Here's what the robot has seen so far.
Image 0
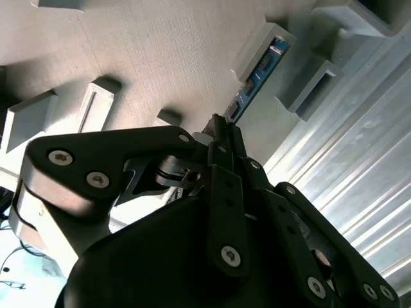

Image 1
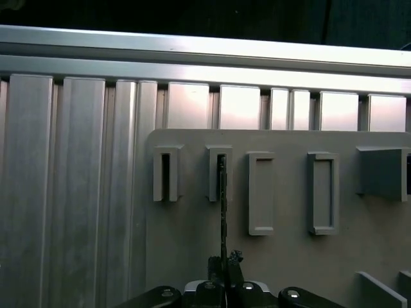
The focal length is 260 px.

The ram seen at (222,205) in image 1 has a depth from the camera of 16 centimeters.
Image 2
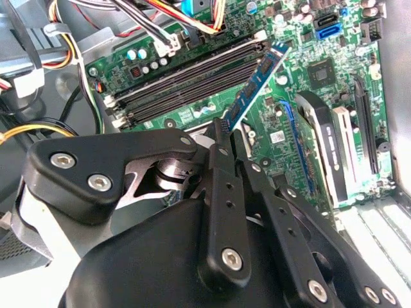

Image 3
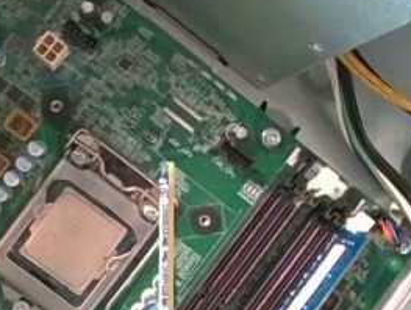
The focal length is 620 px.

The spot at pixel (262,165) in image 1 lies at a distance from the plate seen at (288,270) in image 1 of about 8 centimeters.
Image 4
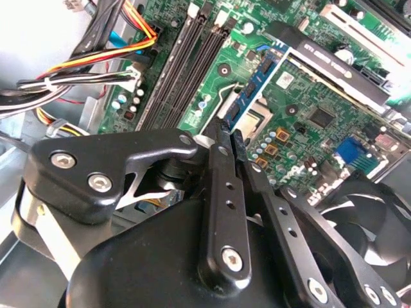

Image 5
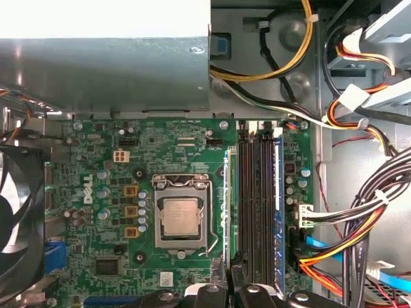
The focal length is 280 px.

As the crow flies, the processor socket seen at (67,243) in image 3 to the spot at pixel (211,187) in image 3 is 6 centimeters.
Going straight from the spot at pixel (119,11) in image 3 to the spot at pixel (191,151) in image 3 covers 6 centimeters.
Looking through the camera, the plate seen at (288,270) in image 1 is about 19 centimeters away.
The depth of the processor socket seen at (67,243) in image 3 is 24 centimeters.
